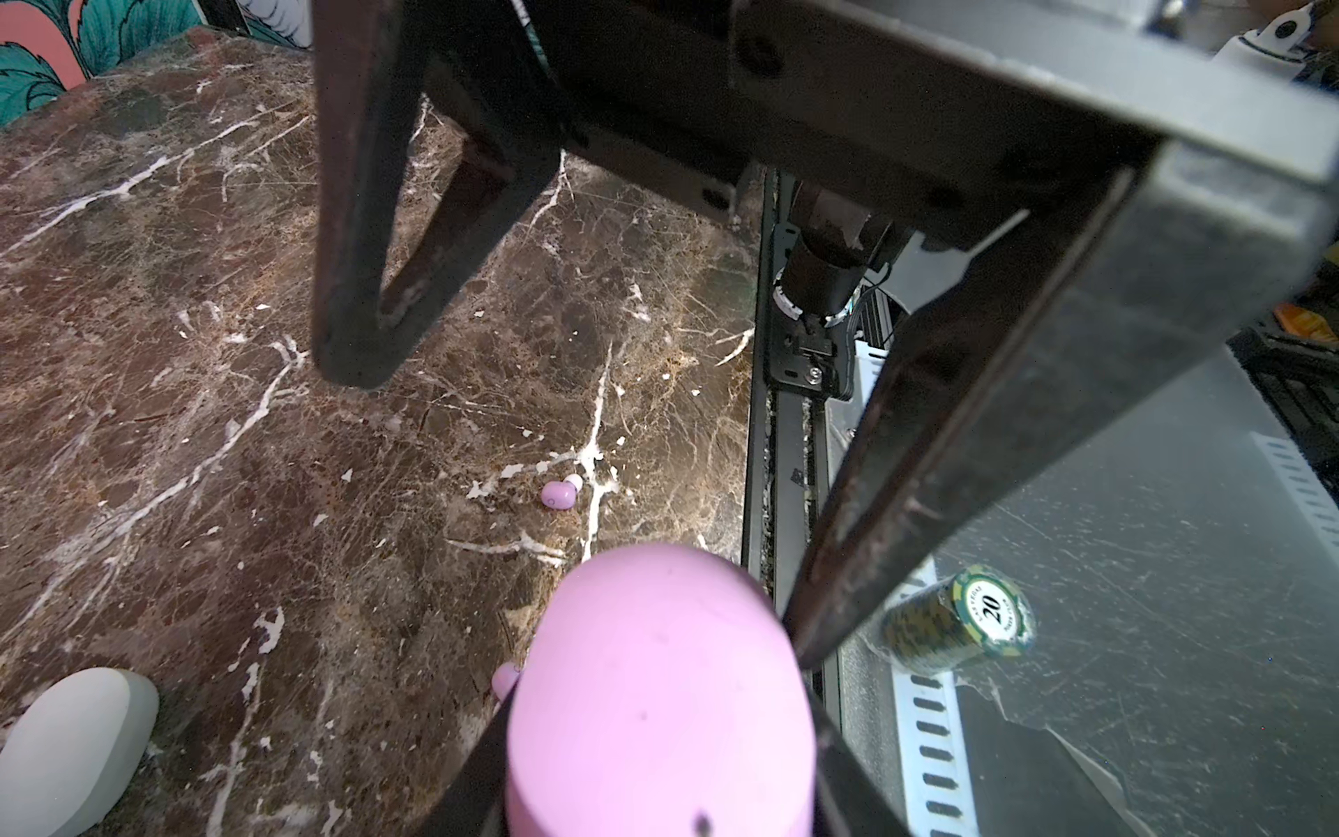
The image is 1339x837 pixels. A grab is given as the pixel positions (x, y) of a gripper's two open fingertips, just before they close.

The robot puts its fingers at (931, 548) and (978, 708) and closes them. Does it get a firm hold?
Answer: Yes

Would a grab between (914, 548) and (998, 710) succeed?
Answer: Yes

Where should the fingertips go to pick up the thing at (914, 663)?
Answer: [[921, 564], [988, 689]]

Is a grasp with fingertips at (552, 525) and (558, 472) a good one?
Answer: Yes

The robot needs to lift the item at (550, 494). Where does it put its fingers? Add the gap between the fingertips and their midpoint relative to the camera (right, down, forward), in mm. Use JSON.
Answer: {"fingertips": [[559, 473], [559, 525]], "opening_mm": 34, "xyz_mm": [-62, 58, 304]}

